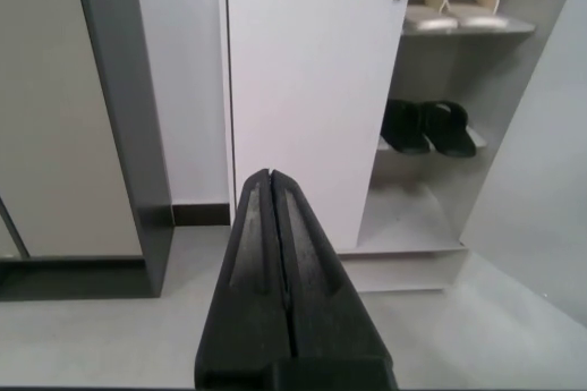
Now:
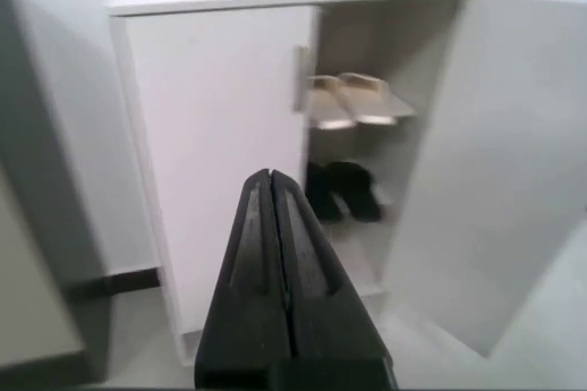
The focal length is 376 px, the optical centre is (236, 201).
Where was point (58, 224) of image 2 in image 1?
[136, 125]
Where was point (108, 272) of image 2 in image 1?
[173, 201]
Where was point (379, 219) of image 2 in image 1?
[470, 156]
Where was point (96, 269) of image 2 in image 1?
[165, 196]
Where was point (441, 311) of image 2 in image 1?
[534, 270]
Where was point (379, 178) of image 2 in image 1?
[472, 119]
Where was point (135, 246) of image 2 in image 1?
[202, 179]
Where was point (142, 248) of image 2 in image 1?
[208, 183]
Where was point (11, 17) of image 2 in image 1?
out of view
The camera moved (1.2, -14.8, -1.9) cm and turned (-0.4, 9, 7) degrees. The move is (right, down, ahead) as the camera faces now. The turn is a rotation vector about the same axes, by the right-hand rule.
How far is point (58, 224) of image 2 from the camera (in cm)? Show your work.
Match in image 1: (136, 125)
Lens distortion: small
With the camera's turn undone = (136, 125) rotated by (0.4, -9, -7) degrees = (60, 135)
Disparity in y = 135 - 224 = -89 px
Pixels from centre = 135 - 201 = -66 px
Depth = (focal length * move down - pixels from centre * move ahead) / disparity = (376 * (-14.8) - (-66) * (-1.9)) / (-89) = (-5564.8 - 125.4) / (-89) = -5690.2 / (-89) = 63.9 cm
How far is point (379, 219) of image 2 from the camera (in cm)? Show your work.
Match in image 1: (470, 156)
Lens distortion: small
With the camera's turn undone = (470, 156) rotated by (0.4, -9, -7) degrees = (389, 134)
Disparity in y = 134 - 219 = -85 px
Pixels from centre = 134 - 201 = -67 px
Depth = (focal length * move down - pixels from centre * move ahead) / disparity = (376 * (-14.8) - (-67) * (-1.9)) / (-85) = (-5564.8 - 127.3) / (-85) = -5692.1 / (-85) = 67.0 cm
